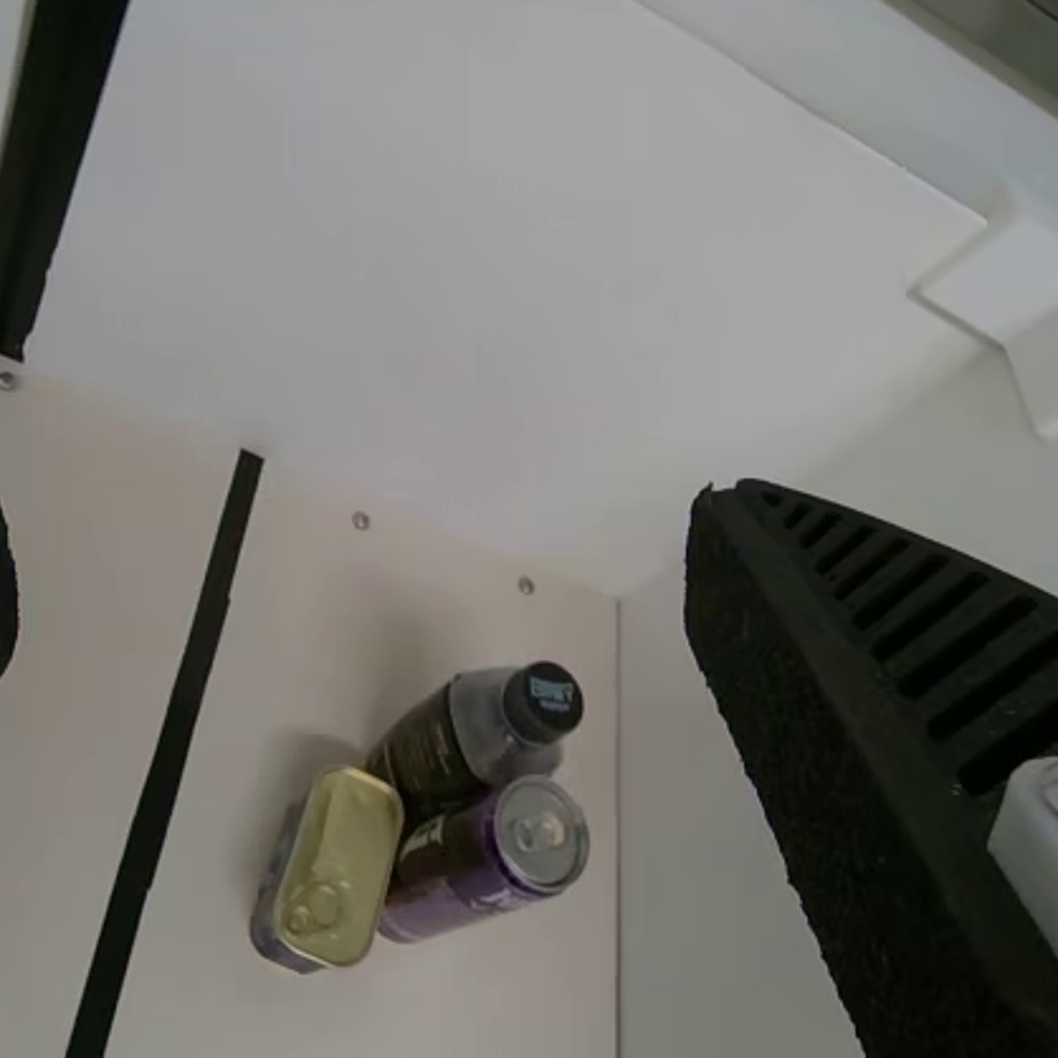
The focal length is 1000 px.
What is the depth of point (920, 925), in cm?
6.5
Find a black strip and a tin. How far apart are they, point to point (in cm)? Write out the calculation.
Black strip: at (180, 730), depth ~ 57.7 cm
Tin: at (332, 871), depth ~ 52.8 cm
Offset in the image plane ~ 11.1 cm
Depth offset = 57.7 - 52.8 = 4.9 cm
Straight-line distance = sqrt(offset in the image plane**2 + depth offset**2) = sqrt(11.1**2 + 4.9**2) = 12.1 cm
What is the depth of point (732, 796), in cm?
60.5
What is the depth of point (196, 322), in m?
0.61
